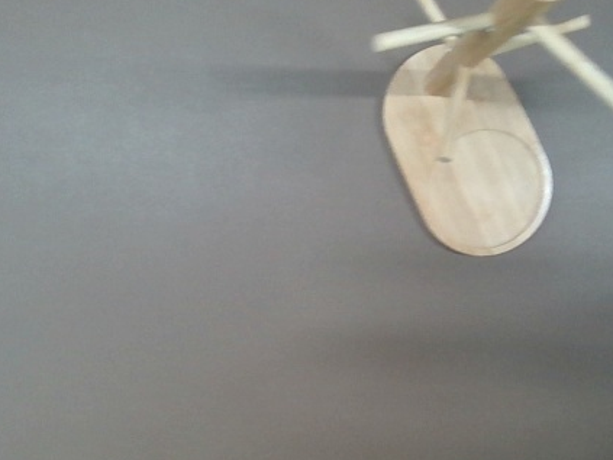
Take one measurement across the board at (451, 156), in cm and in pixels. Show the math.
Real size ≈ 13.7 cm
Edges: (405, 178), (528, 121)
Size in the image = √((528 - 405)² + (178 - 121)²) = 136 px
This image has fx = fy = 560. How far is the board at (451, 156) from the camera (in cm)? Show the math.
Distance = focal length × real size / size in the image = 560 × 13.7 / 136 = 56.4 cm
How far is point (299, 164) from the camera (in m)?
0.583
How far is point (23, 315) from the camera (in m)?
0.607
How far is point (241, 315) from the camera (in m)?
0.610
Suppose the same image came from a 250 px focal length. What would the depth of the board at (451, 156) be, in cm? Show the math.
Distance = focal length × real size / size in the image = 250 × 13.7 / 136 = 25.2 cm
